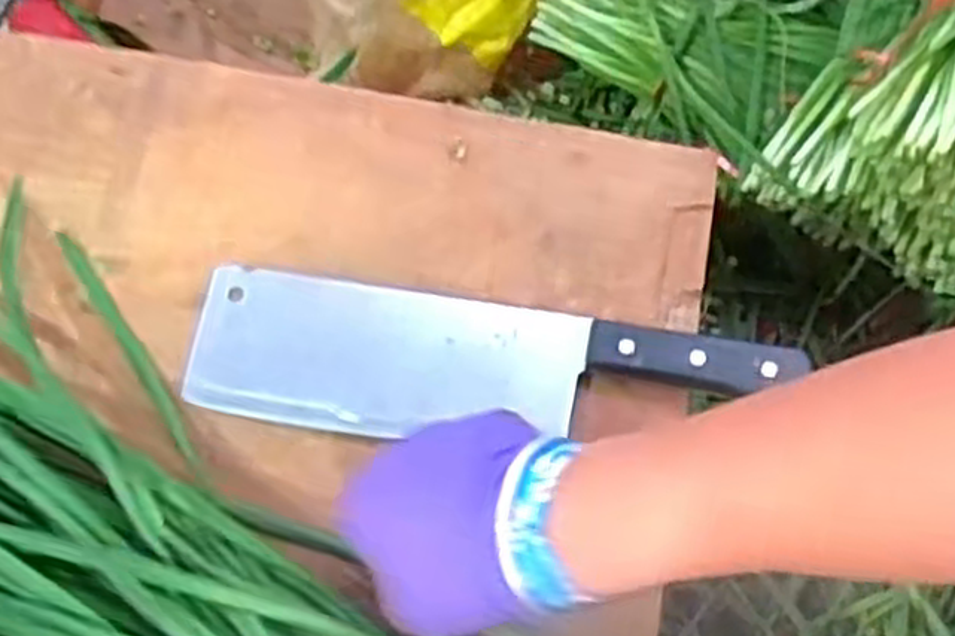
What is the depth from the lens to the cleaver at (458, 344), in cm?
48.3
